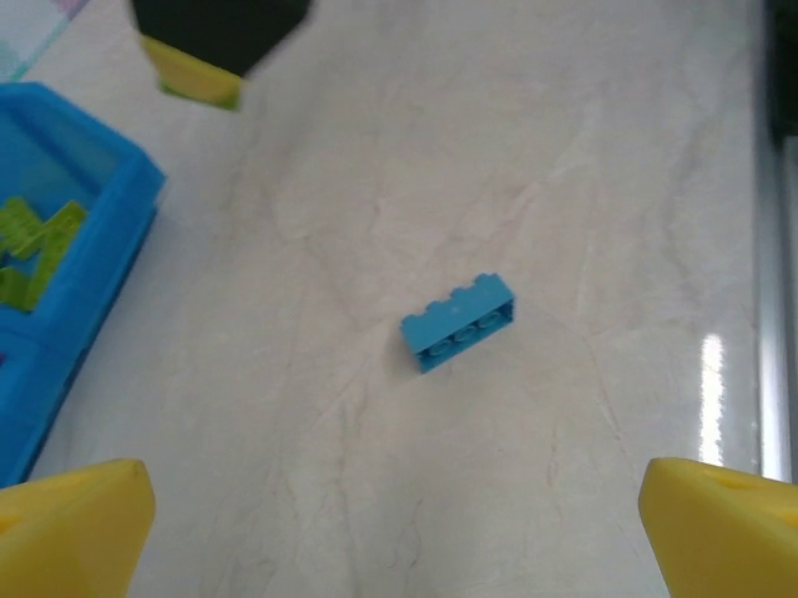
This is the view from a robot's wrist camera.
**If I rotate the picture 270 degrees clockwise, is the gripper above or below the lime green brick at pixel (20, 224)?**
above

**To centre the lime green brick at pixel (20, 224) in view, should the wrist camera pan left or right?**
left

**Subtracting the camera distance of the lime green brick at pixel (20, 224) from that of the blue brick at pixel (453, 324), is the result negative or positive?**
negative

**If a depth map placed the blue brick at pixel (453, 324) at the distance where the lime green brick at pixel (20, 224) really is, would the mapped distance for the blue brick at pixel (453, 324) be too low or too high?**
too high

